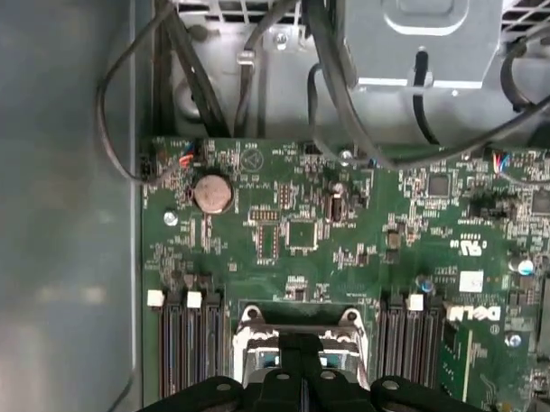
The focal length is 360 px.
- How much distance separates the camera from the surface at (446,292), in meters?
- 0.200 meters
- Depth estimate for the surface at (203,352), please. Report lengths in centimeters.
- 20.3 centimeters
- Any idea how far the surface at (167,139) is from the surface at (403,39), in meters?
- 0.133 meters
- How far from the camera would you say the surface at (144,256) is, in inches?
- 8.0 inches
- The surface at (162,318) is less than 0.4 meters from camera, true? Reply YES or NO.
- YES
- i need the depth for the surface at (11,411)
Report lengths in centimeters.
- 10.9 centimeters
